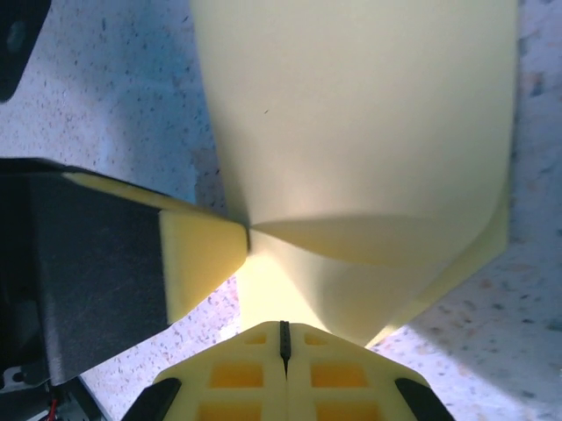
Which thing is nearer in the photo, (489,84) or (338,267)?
(489,84)

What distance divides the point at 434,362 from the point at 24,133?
335 millimetres

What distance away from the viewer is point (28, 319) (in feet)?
0.320

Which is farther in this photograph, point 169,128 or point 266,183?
point 169,128

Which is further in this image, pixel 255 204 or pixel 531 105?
pixel 255 204

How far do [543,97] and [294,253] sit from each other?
0.079 meters

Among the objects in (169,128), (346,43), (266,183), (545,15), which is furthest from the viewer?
(169,128)

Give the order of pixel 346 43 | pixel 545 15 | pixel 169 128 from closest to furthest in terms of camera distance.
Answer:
pixel 545 15 < pixel 346 43 < pixel 169 128

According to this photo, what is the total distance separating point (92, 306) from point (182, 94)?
0.089m

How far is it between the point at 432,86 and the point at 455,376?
76mm

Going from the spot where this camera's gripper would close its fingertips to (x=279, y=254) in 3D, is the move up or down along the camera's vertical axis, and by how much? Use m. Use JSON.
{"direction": "up", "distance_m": 0.020}

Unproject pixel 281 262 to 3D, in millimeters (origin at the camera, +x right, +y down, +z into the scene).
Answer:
(0, 18, 124)

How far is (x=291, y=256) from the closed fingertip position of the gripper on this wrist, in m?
0.034

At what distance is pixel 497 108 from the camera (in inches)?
2.92

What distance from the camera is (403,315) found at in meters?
0.098

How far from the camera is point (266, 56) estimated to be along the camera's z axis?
110 mm

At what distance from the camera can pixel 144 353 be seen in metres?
0.218

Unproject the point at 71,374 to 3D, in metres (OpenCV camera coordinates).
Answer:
(-0.059, 0.045, 0.096)

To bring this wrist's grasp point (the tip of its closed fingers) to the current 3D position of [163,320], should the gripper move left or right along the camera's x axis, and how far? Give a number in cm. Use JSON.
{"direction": "left", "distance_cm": 3.7}

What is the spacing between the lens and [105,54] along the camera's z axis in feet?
0.569

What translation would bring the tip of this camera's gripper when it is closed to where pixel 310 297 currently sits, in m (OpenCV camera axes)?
(0.008, -0.006, 0.026)

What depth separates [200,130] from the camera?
138 mm

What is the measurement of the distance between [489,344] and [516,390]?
1.2 cm

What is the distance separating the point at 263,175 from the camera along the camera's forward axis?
0.122 meters

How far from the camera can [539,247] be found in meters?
0.075

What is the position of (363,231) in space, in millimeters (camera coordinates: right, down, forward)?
(24, 5, 101)

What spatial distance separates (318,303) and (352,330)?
0.047 feet
